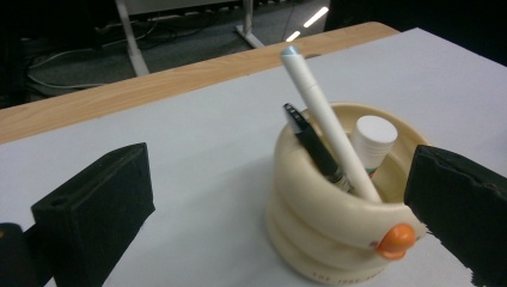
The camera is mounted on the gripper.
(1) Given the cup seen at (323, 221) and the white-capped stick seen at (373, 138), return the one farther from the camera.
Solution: white-capped stick
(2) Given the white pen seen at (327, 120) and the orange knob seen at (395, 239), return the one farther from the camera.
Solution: white pen
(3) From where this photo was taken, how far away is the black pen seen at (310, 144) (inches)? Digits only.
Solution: 5.7
